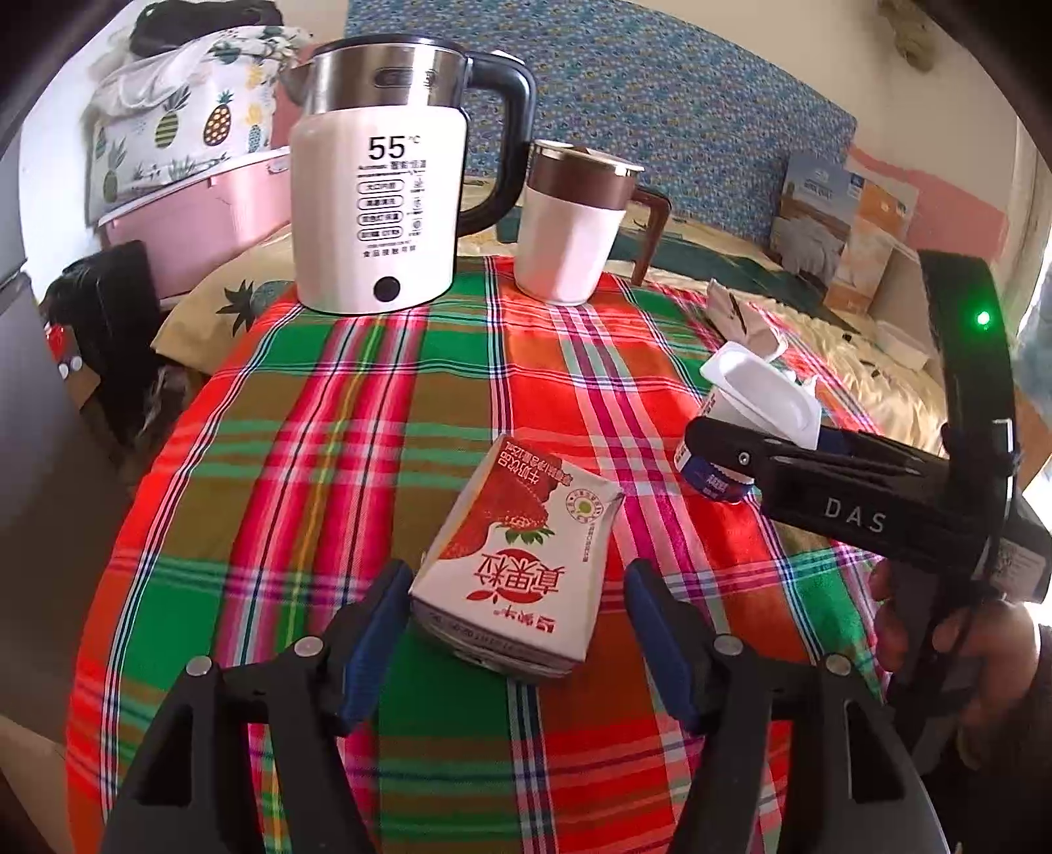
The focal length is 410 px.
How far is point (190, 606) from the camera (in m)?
0.109
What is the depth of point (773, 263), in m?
1.162
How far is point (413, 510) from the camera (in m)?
0.161
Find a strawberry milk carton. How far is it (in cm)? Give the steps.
Location: (519, 559)
Edges: (444, 526), (601, 590)
Size in pixels = √((601 - 444)² + (590 - 526)²) = 170 px
True size ≈ 5.0 cm
Distance = focal length × true size / size in pixels = 410 × 5.0 / 170 = 12.1 cm
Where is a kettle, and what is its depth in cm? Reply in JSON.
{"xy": [381, 196], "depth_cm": 21.7}
